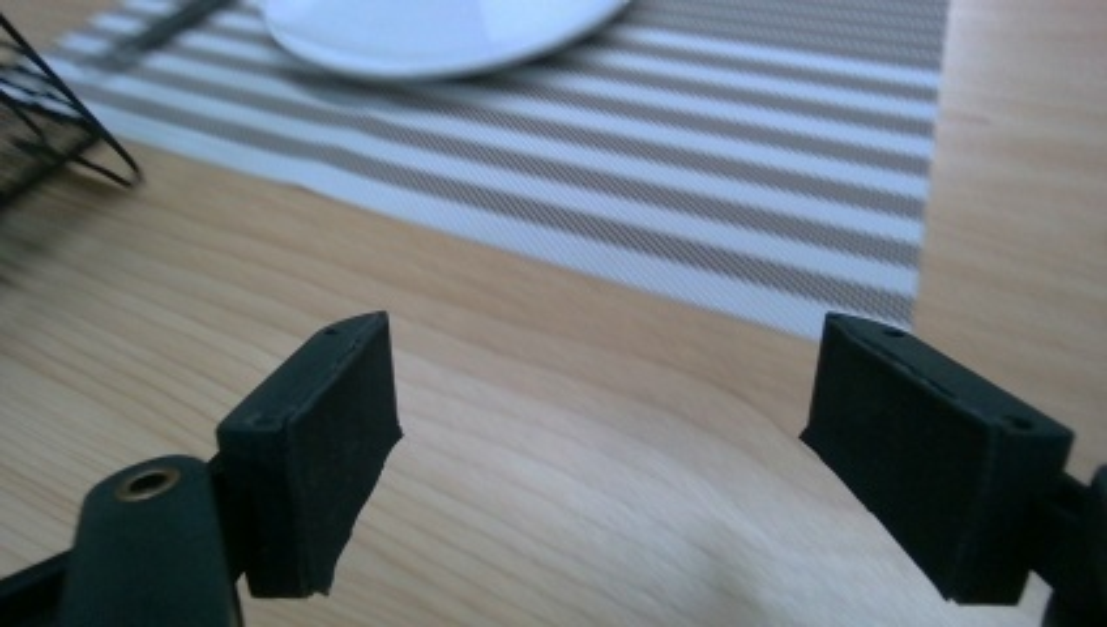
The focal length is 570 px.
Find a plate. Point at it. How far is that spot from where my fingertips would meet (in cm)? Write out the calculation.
Where the fingertips would meet: at (597, 346), depth ≈ 11.2 cm
Plate: at (432, 27), depth ≈ 28.5 cm
Ahead = object depth - fingertip depth = 28.5 - 11.2 = 17.3 cm
Right of the fingertips ≈ -7.0 cm
Down from the fingertips ≈ -15.0 cm
Distance = √(ahead² + right² + down²) = √(17.3² + (-7.0)² + (-15.0)²) = 23.9 cm
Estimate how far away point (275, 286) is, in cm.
20.0
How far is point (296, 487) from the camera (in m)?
0.065
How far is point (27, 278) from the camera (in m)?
0.215
